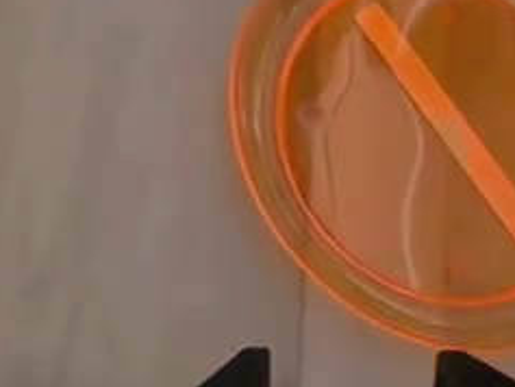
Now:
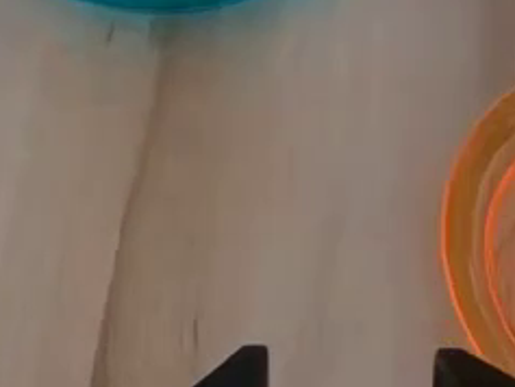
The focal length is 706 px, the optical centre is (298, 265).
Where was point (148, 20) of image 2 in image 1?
out of view
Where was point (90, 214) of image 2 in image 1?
out of view
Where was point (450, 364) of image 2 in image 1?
on the gripper
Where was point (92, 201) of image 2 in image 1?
out of view
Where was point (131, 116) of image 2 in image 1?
out of view
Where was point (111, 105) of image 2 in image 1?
out of view
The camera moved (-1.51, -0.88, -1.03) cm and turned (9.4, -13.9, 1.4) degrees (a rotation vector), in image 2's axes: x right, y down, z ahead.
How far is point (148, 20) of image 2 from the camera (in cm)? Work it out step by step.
Match in image 1: out of view, so can't triangulate
Depth by eye ≈ 27.6 cm
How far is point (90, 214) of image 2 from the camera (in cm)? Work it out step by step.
Match in image 1: out of view, so can't triangulate
Depth by eye ≈ 24.5 cm
